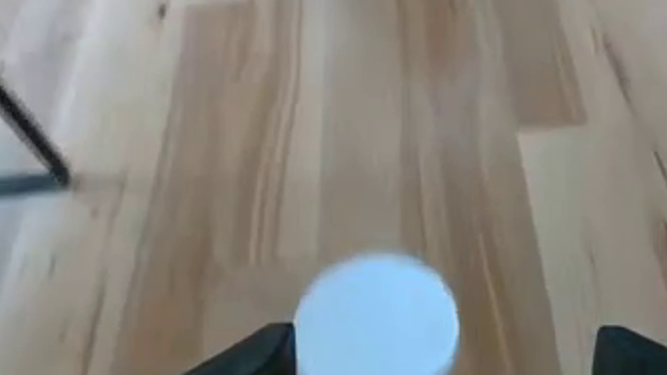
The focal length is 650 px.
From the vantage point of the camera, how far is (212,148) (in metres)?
0.312

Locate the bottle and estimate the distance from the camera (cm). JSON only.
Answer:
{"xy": [378, 356], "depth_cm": 16.5}

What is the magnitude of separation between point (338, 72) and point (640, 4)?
0.157 m

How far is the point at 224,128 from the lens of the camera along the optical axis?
319 millimetres

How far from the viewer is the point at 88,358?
0.840ft

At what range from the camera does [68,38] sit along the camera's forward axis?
38.2 centimetres

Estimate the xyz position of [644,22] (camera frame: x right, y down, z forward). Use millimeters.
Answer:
(155, -82, 315)

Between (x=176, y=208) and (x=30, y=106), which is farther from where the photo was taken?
(x=30, y=106)

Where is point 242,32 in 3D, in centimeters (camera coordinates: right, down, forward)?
(-4.7, -8.2, 36.0)

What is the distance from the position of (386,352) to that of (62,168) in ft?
0.676

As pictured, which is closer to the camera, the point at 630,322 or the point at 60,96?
the point at 630,322

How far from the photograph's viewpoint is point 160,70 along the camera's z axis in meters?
0.353

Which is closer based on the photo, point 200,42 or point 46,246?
point 46,246

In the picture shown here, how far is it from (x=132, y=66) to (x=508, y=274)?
8.97 inches

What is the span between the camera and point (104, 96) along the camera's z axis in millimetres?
348

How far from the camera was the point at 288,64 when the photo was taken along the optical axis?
0.338 meters

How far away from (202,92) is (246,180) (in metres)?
0.065

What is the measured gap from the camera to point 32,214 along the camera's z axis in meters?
0.307
